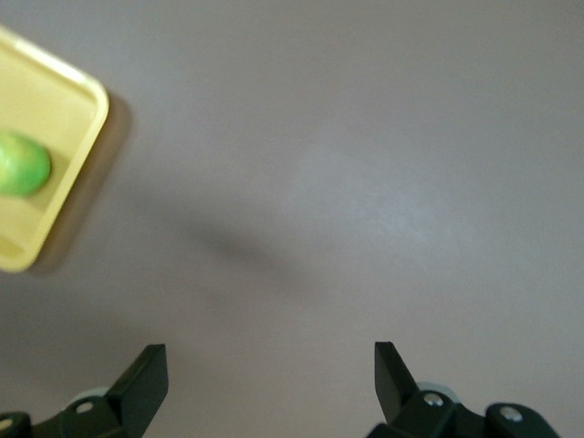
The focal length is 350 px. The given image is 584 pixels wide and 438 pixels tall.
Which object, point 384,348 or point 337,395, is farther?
point 337,395

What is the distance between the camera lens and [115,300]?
0.461 meters

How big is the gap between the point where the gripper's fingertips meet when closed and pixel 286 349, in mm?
302

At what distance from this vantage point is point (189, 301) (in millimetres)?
454

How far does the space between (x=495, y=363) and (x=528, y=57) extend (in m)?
0.371

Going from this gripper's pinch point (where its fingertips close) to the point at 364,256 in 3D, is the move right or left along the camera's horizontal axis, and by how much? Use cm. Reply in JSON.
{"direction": "right", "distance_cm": 9.8}

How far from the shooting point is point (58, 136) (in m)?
0.454

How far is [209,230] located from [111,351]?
0.689 feet

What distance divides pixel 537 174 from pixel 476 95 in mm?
120

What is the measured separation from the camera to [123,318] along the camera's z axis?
46.1 centimetres

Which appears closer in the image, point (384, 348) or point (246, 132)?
point (384, 348)

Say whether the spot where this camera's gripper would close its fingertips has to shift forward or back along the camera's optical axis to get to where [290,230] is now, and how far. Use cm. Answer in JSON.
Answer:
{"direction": "forward", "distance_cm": 27.9}

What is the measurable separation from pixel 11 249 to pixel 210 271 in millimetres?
259

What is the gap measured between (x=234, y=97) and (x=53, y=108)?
23.7 cm

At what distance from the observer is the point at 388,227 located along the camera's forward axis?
1.425 ft

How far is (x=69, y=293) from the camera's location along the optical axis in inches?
18.31

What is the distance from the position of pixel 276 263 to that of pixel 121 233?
20.6 cm

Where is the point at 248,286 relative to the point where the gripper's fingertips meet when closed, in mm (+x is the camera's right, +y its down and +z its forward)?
(-47, 23, 284)

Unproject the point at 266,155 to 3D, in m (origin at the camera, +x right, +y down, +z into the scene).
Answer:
(-0.034, -0.081, 0.441)

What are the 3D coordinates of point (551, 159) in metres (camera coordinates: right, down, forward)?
(0.308, -0.073, 0.418)

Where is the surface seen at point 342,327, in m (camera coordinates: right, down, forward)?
(0.061, 0.134, 0.442)

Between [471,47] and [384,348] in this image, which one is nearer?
[384,348]

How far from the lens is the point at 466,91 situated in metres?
0.422

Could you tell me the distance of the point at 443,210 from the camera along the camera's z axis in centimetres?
42.9

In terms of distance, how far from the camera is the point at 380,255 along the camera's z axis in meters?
0.436
